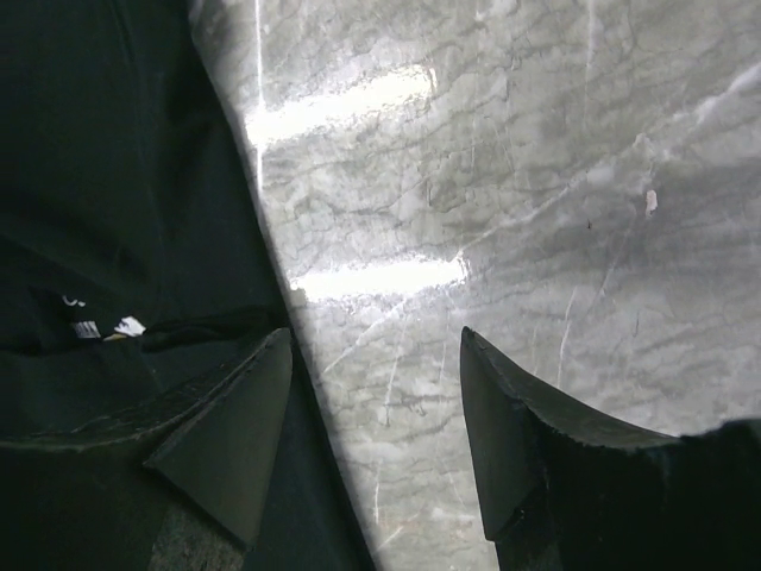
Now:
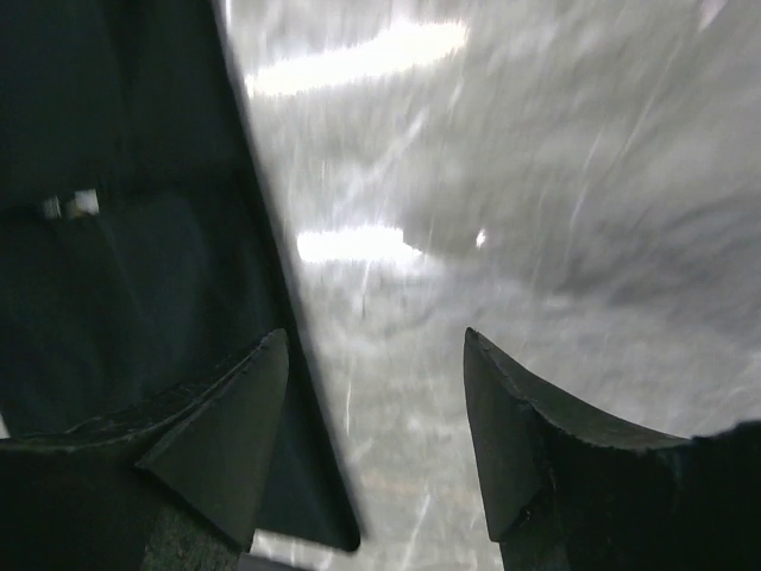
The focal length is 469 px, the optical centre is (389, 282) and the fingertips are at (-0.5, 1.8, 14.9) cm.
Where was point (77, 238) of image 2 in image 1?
[123, 365]
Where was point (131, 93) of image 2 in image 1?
[174, 247]
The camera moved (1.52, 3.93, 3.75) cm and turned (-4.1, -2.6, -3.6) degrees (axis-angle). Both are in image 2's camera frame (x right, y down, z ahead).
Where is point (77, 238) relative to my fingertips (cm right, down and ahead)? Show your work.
Match in image 1: (123, 365)
Lens distortion: small
Without the rotation = (123, 365) rotated by (4.1, 2.6, 3.6) degrees = (149, 314)
Disparity in y = 314 − 238 = 76 px
Pixels from centre = 314 − 282 = 32 px
Depth = (focal length × move down − pixels from centre × move ahead) ÷ disparity = (469 × 3.93 − 32 × 3.75) ÷ 76 = (1843.17 − 120) ÷ 76 = 1723.17 ÷ 76 = 22.7 cm
Right of the camera ≈ -15.3 cm
Down from the camera ≈ -2.2 cm
From the fingertips = (right, down, depth) − fingertips = (-15.3, -2.2, 22.7) − (-0.5, 1.8, 14.9) = (-14.8, -4.0, 7.8) cm
Between the fingers? no
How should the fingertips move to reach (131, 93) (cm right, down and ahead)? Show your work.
Match in image 1: (174, 247)
Lens distortion: small
Without the rotation = (174, 247) rotated by (4.1, 2.6, 3.6) degrees = (201, 201)
Disparity in y = 201 − 93 = 108 px
Pixels from centre = 201 − 282 = -81 px
Depth = (focal length × move down − pixels from centre × move ahead) ÷ disparity = (469 × 3.93 − (-81) × 3.75) ÷ 108 = (1843.17 − (-303.75)) ÷ 108 = 2146.92 ÷ 108 = 19.9 cm
Right of the camera ≈ -11.2 cm
Down from the camera ≈ -8.1 cm
From the fingertips = (right, down, depth) − fingertips = (-11.2, -8.1, 19.9) − (-0.5, 1.8, 14.9) = (-10.7, -9.9, 5.0) cm
Between the fingers? no
